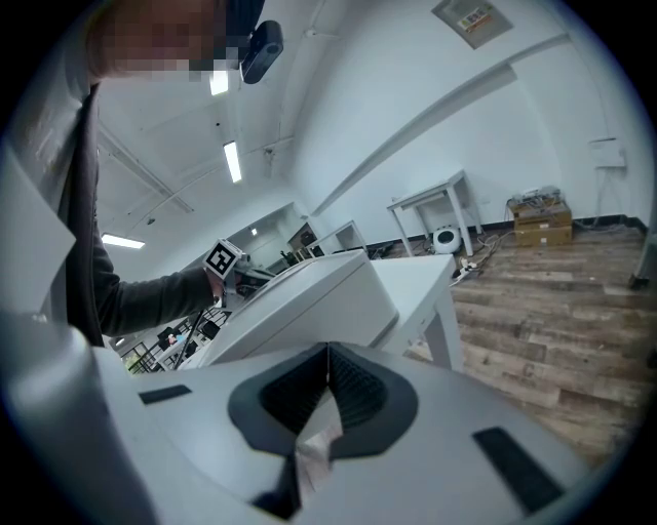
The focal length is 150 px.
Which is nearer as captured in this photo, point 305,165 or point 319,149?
point 319,149

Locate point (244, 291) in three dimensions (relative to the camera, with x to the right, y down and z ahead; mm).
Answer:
(-198, 62, 331)

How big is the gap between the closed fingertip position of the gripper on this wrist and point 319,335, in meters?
0.026

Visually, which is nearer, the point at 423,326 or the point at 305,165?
the point at 423,326

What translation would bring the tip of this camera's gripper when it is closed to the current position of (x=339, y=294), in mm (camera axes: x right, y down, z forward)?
(15, -28, 22)

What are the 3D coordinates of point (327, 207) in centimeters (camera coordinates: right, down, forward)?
(-5.3, -142.3, 368.8)

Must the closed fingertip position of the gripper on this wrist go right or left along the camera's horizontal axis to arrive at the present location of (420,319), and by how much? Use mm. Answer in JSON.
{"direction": "right", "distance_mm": 111}

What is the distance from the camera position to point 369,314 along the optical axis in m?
0.140

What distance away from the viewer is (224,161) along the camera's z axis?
2595 millimetres

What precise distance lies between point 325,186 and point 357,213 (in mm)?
912

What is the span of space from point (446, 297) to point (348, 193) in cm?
299.9

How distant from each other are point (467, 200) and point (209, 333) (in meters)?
3.566

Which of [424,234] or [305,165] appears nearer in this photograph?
[424,234]

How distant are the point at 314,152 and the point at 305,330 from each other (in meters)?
3.409

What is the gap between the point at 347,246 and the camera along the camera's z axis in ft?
13.322

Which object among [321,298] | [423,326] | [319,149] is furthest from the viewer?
[319,149]

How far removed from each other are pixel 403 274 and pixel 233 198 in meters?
4.764

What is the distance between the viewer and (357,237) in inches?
135.37

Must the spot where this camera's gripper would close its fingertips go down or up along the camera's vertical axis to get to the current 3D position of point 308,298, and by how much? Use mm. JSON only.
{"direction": "up", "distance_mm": 27}

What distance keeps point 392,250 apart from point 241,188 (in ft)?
13.741

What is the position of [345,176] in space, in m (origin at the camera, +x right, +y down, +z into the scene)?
(0.268, -1.550, 2.494)

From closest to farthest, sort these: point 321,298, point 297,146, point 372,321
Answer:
1. point 321,298
2. point 372,321
3. point 297,146

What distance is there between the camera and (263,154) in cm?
306.2

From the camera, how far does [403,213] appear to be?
213.2 cm

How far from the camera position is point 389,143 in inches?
63.38

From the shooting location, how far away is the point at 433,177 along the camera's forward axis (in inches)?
58.88

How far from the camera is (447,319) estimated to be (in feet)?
0.721
